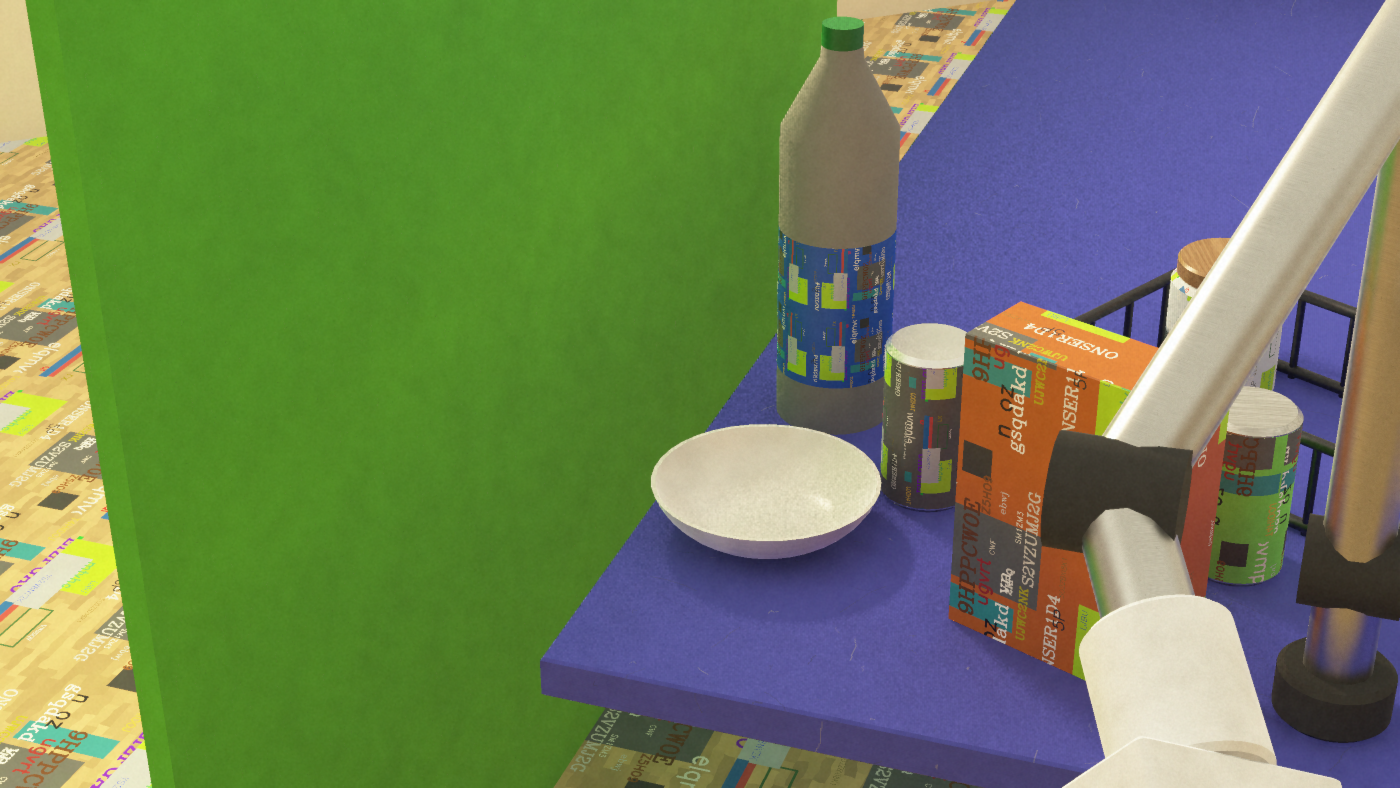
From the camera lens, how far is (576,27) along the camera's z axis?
2.011 m

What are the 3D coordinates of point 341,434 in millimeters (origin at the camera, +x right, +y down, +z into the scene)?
(-284, 32, 1678)

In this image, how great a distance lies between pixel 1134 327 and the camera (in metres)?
1.773

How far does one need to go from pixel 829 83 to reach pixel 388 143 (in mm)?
381

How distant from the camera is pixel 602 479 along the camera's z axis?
227.7cm

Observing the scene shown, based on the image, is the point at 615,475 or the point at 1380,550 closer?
the point at 1380,550

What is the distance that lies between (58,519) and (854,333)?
1549mm

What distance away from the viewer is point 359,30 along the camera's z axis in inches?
63.10

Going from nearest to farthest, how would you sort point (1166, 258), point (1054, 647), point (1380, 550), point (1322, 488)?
point (1380, 550), point (1054, 647), point (1322, 488), point (1166, 258)

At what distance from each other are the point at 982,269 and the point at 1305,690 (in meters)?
0.683

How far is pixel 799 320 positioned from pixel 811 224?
0.081m

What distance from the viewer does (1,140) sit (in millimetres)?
3969

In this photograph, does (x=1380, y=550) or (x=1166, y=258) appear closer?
(x=1380, y=550)

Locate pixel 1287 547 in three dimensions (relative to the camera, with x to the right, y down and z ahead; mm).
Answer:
(408, 107, 1469)

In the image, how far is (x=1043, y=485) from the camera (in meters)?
1.296

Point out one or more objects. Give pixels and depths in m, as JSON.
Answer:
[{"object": "can", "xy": [922, 416], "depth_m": 1.472}, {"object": "bottle", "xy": [836, 240], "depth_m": 1.537}]

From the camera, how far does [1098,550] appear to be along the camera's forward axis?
930 mm

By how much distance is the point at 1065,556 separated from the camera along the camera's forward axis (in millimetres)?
1305
